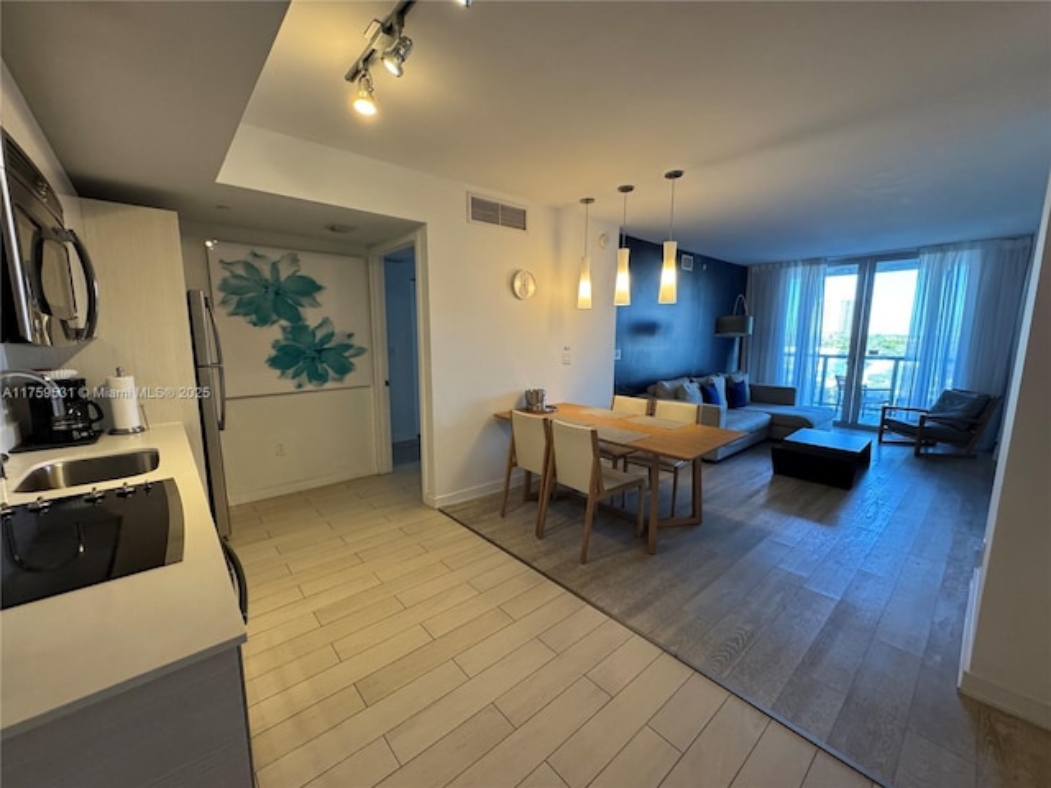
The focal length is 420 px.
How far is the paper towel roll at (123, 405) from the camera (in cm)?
211.9
